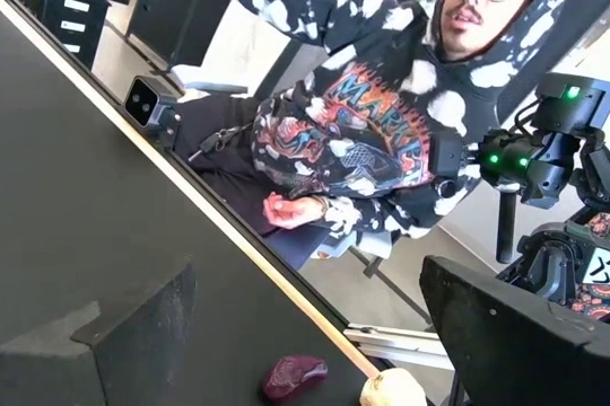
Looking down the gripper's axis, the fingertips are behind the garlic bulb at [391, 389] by 0.102 meters.
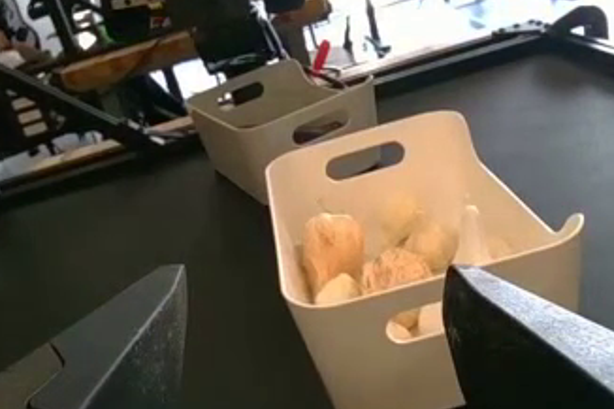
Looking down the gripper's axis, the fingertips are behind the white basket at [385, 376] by 0.145 meters.
